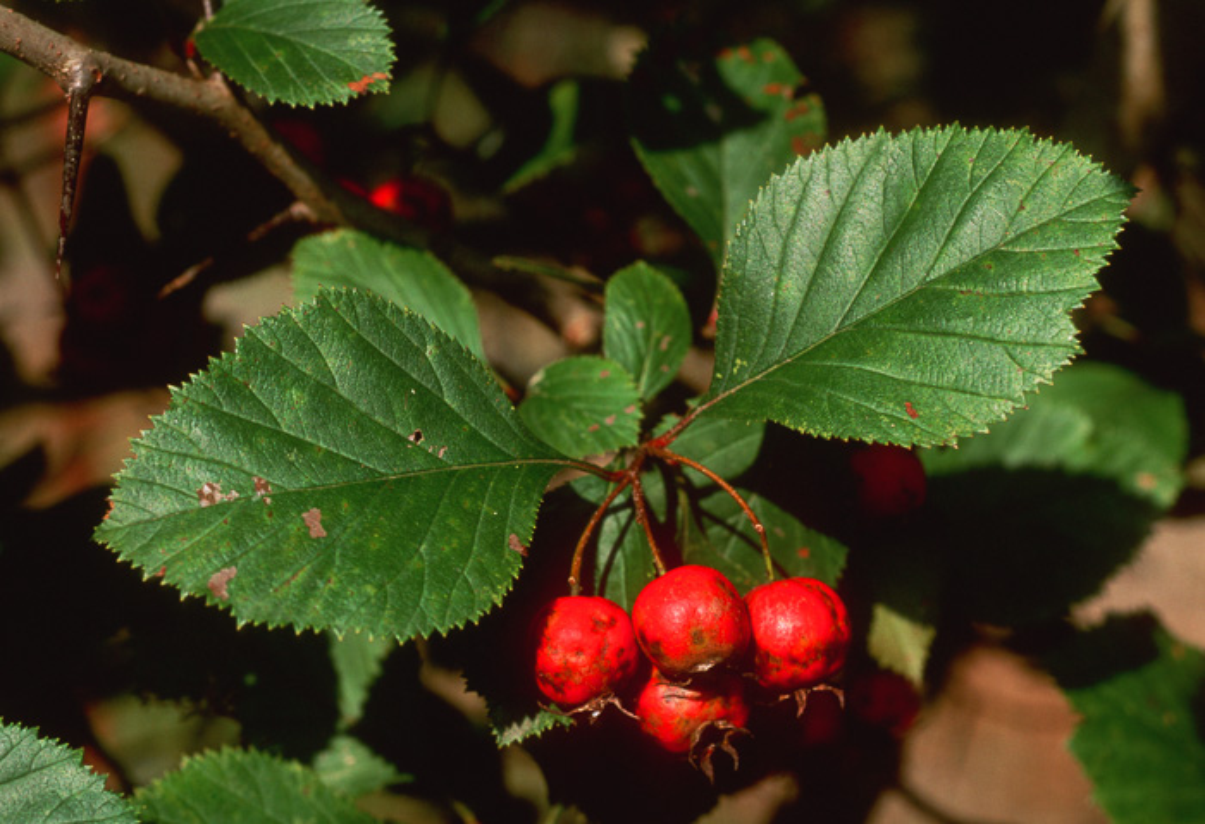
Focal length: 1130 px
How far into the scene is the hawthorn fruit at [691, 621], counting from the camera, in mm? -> Around 120 mm.
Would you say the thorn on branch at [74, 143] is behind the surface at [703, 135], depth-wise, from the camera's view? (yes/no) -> no
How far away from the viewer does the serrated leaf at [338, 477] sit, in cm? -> The depth is 12.4 cm.
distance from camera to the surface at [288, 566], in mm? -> It's 119 mm away.
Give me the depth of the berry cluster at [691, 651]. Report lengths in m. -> That's 0.120 m.
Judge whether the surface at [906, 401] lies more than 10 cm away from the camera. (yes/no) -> yes
